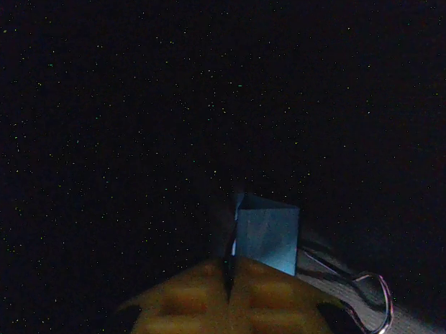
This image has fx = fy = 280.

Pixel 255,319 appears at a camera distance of 5.7cm.
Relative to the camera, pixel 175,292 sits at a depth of 7.1cm.
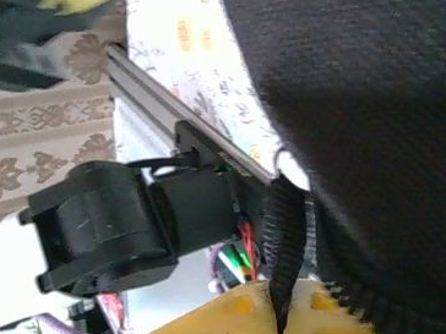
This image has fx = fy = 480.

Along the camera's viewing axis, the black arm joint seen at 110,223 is 32.3cm out.
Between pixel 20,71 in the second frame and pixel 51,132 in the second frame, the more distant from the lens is pixel 51,132 in the second frame.
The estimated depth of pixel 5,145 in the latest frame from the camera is 62.6cm.
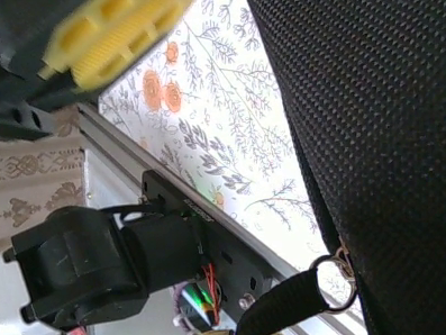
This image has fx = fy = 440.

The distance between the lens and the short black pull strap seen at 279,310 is 8.3cm.
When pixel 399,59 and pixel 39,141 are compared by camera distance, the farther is pixel 39,141.
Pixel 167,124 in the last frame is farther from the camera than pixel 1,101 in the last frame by 31.1cm.
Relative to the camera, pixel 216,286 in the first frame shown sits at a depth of 7.0cm.
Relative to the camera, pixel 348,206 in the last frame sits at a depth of 6.7cm.
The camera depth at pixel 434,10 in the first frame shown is 9.6cm.
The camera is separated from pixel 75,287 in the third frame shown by 30.3cm.
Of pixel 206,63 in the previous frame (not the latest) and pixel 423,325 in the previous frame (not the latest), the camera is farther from pixel 206,63 in the previous frame (not the latest).
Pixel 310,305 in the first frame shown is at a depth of 6.1cm.
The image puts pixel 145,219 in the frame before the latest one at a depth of 33.6cm.
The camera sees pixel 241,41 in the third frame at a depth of 31.1cm.
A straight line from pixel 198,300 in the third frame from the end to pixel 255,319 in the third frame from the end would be 1.9cm long.
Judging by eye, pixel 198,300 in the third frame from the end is 7.1cm from the camera.
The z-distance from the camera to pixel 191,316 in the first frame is 5.9cm.
